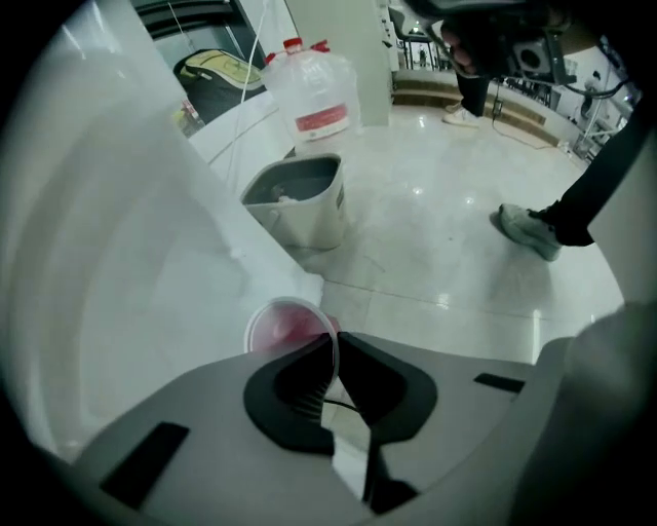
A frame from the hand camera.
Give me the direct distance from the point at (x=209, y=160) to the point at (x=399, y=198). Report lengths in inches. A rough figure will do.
About 25 in
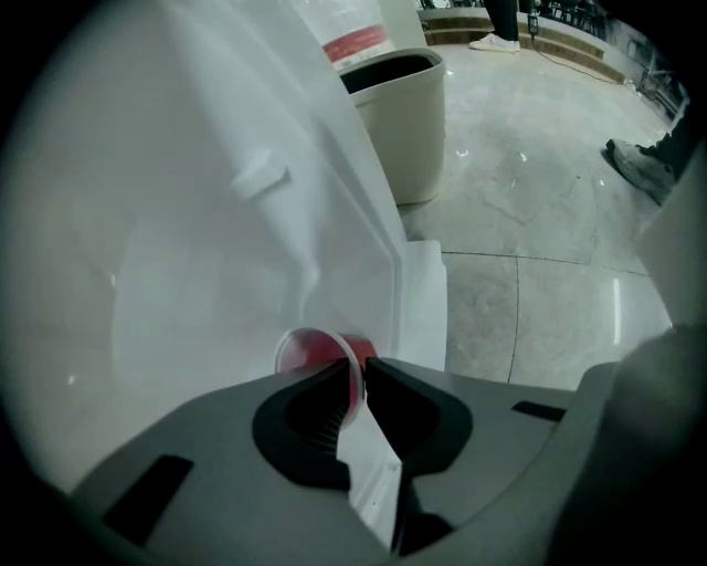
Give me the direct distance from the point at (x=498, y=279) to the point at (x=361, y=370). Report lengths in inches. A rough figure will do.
About 10 in
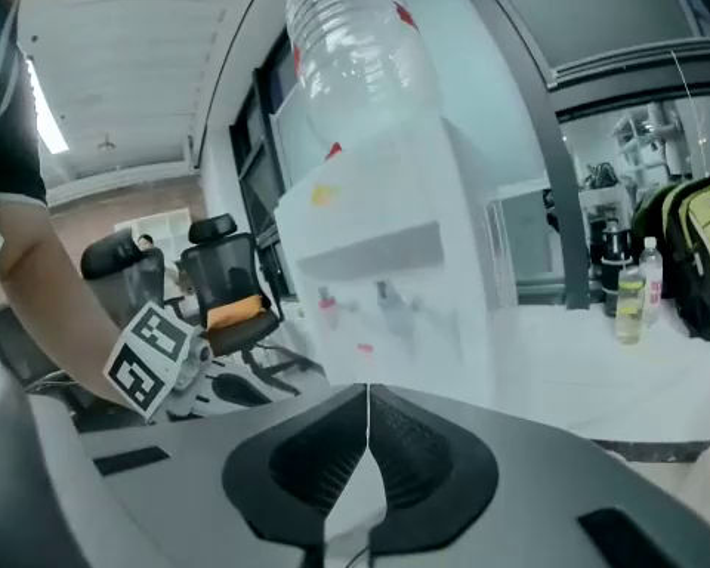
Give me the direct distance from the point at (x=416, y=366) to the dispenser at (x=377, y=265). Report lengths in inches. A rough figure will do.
About 6 in
